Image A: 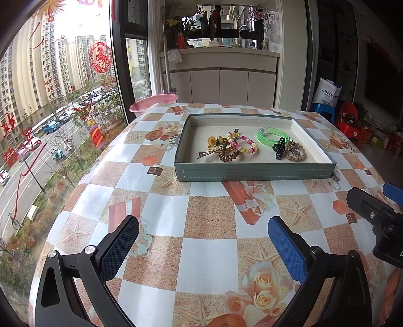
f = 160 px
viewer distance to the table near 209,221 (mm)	189
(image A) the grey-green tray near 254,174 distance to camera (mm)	228
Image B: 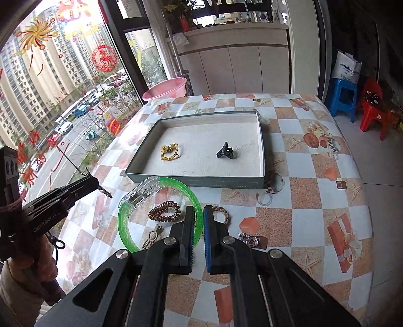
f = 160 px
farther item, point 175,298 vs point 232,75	point 232,75
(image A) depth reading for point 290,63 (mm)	1000
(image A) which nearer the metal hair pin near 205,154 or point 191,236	point 191,236
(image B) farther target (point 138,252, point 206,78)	point 206,78
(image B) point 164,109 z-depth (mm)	550
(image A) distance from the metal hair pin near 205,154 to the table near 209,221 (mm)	136
